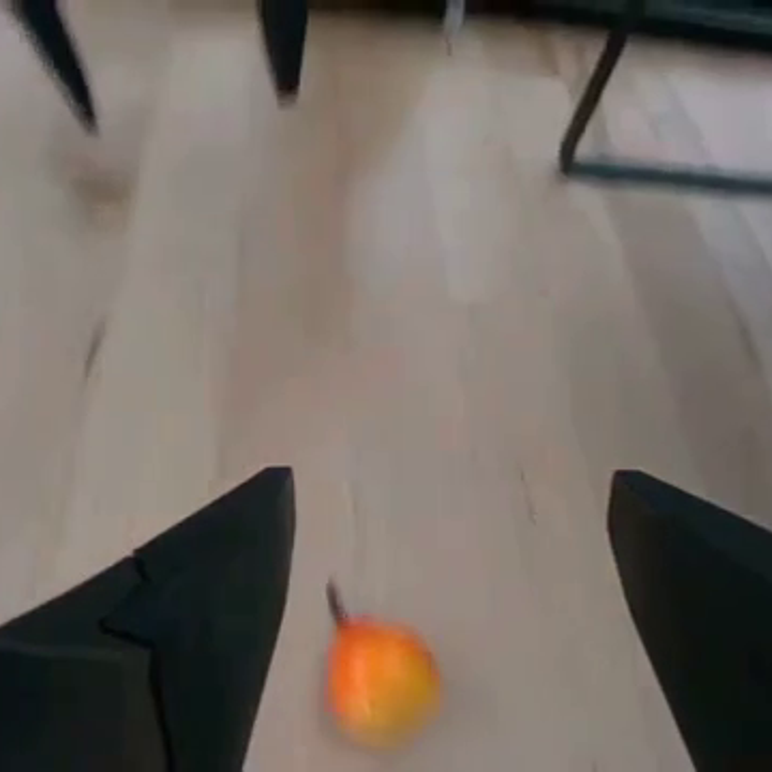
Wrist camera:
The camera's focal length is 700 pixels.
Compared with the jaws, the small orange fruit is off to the left.
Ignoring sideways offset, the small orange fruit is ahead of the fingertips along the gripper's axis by 0.06 metres.
